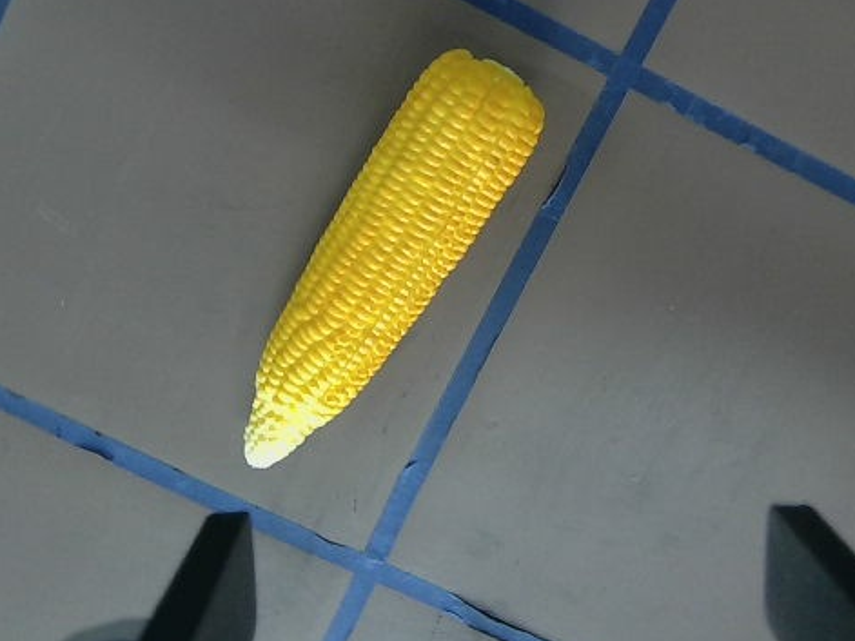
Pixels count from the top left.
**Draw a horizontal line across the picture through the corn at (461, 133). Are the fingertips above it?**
no

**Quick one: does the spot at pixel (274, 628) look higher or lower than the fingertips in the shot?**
lower

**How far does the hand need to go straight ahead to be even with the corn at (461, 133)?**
14.5 centimetres

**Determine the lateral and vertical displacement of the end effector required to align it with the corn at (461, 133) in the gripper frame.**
left: 0.4 centimetres and up: 7.6 centimetres

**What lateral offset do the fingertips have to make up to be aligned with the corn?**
left: 0.4 centimetres

